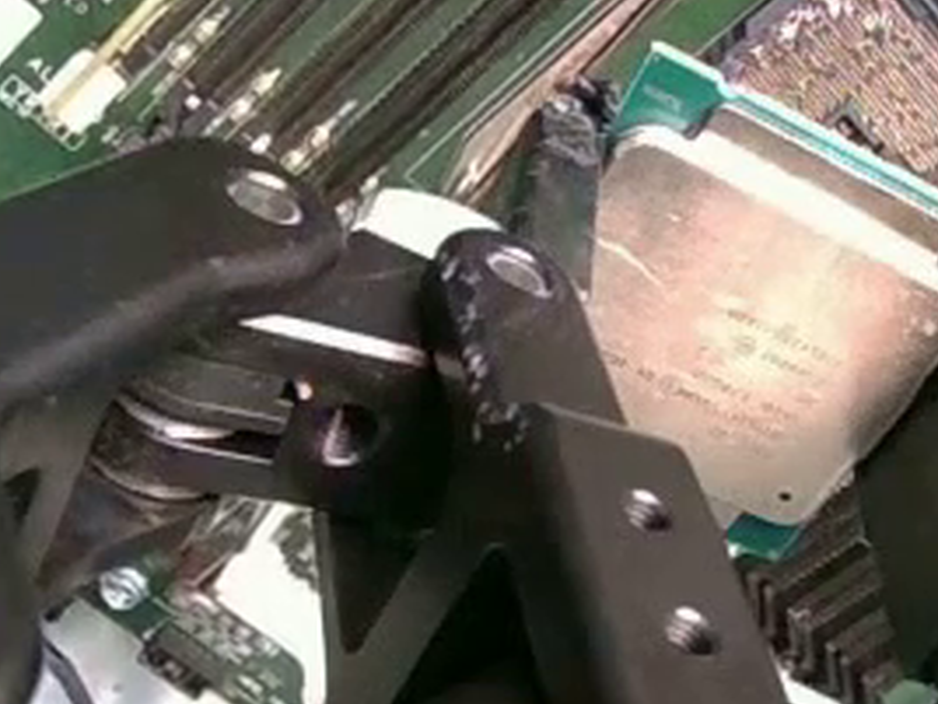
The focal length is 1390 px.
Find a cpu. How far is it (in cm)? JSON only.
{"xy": [785, 278], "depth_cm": 14.3}
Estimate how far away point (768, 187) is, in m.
0.141
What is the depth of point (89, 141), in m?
0.194
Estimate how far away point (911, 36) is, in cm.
18.2
